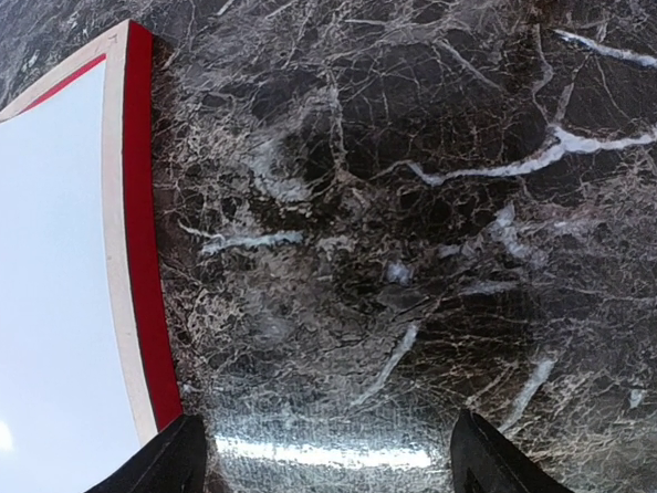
- Work out how far the surface at 219,196 is from the camera's viewpoint.
1: 14.8 inches 2: 6.2 inches 3: 9.6 inches
- 2
- i need the depth for the surface at 148,163
1: 6.6 inches 2: 10.0 inches 3: 15.1 inches 4: 23.0 inches
- 1
- Estimate the true distance between the surface at 293,407 and the surface at 74,449.
1: 7.3 inches 2: 4.8 inches 3: 2.1 inches 4: 3.2 inches
- 1
- If you measured from the camera, would the surface at 293,407 or the surface at 74,449 be closer?
1: the surface at 293,407 2: the surface at 74,449
- 1
- Please report the distance between the lens and the surface at 600,92.
1: 2.3 inches 2: 4.4 inches 3: 8.4 inches 4: 16.1 inches
- 2
- For this image, determine the depth of the surface at 362,70.
1: 2.3 inches 2: 1.5 inches 3: 3.5 inches 4: 5.5 inches
- 4
